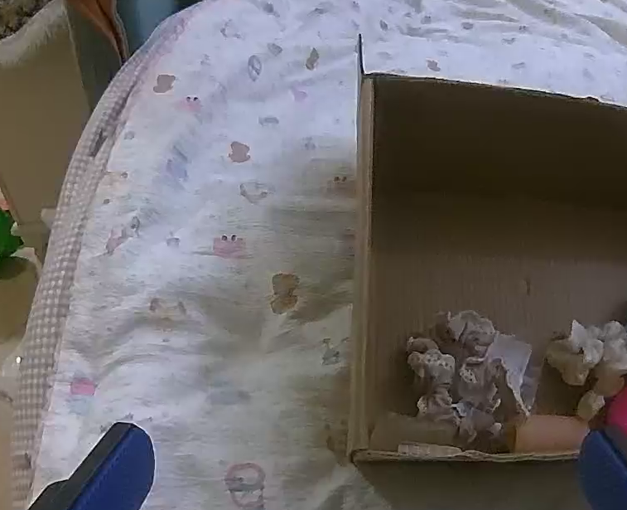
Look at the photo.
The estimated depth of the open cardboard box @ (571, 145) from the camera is 27.6 centimetres.
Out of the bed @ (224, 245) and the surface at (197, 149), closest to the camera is the bed @ (224, 245).
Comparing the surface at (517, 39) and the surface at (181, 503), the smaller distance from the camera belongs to the surface at (181, 503).
